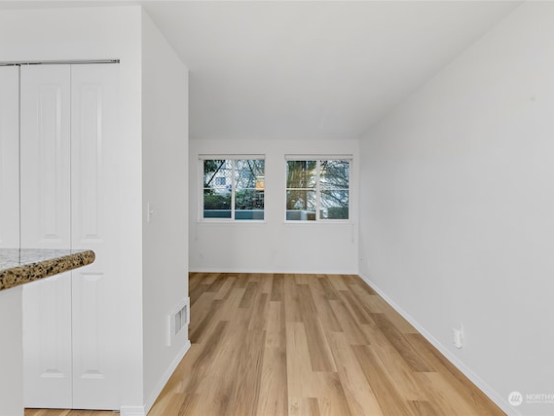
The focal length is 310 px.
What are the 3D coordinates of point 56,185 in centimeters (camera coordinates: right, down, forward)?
(-134, -14, 183)

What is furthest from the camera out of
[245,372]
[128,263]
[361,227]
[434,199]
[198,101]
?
[361,227]

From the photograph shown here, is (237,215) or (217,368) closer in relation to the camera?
(217,368)

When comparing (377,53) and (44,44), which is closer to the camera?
(44,44)

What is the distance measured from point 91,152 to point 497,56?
8.60 feet

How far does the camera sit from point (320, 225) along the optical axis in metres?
5.59

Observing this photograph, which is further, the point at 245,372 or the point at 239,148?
the point at 239,148

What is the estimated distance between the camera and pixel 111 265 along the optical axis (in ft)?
6.00

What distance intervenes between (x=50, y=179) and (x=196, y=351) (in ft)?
5.69

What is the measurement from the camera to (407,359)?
2.50m

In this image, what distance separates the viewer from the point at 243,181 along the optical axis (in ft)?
18.5

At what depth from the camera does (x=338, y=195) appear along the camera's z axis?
224 inches

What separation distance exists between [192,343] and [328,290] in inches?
91.1

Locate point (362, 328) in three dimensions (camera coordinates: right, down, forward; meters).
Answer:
(0.86, 1.21, 3.11)

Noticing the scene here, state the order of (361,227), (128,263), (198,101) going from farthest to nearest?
(361,227) → (198,101) → (128,263)

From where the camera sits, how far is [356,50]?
2.33m

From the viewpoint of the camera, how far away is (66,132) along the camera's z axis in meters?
1.83

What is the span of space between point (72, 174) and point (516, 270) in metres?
2.70

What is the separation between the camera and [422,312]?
3008mm

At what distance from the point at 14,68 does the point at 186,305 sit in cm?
202

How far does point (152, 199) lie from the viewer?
194 centimetres

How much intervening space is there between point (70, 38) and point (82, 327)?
1.74 meters

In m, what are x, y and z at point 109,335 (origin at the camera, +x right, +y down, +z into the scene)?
(-1.00, 0.76, 1.82)
